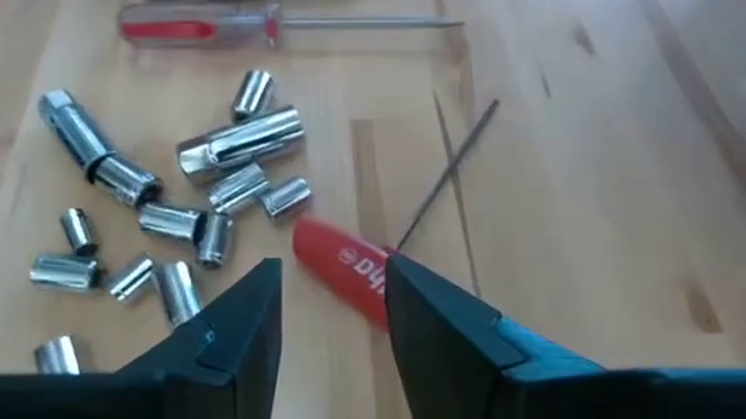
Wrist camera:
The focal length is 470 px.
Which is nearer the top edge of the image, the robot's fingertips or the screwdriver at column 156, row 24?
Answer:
The screwdriver at column 156, row 24 is nearer the top of the image than the robot's fingertips.
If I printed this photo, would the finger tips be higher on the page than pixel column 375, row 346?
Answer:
Yes.
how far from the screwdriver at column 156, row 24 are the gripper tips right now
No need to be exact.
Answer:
0.20 metres away.
